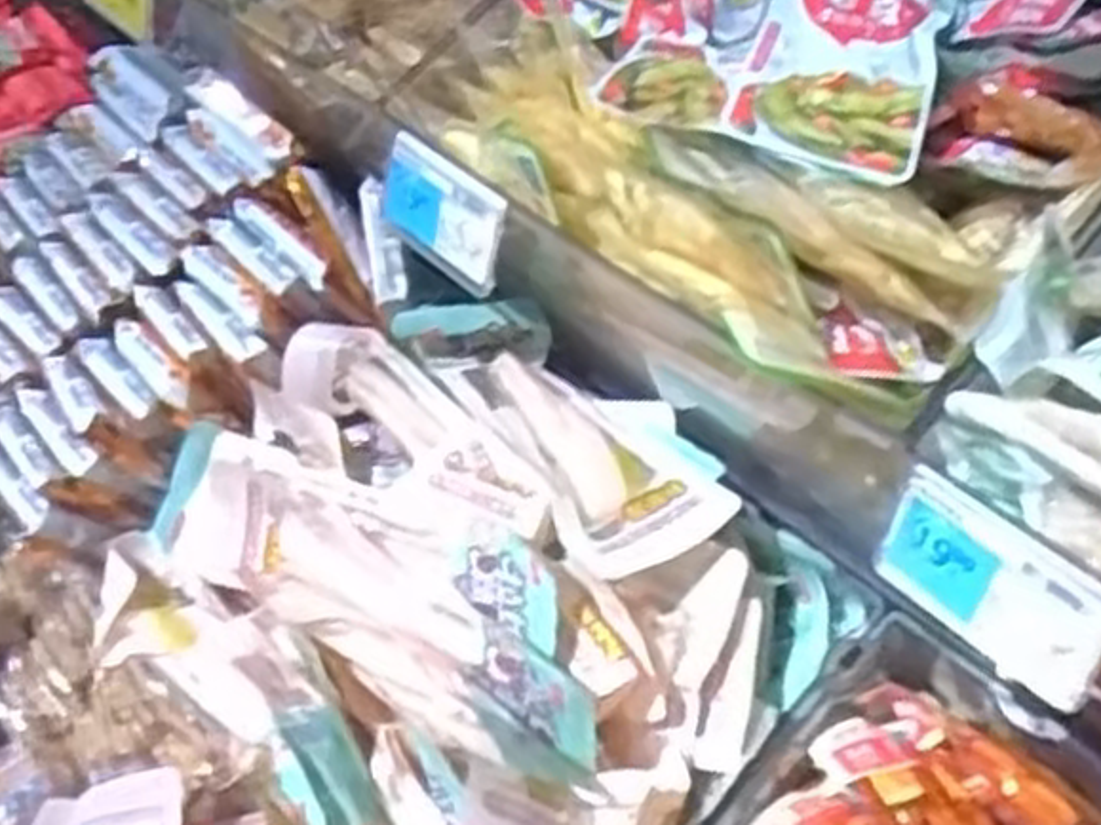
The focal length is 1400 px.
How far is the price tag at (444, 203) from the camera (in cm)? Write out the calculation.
Edges: (399, 131), (485, 297)
True span ≈ 8.5 cm
Apparent span = √((485 - 399)² + (297 - 131)²) = 187 px
Distance = focal length × true span / apparent span = 1400 × 8.5 / 187 = 63.6 cm
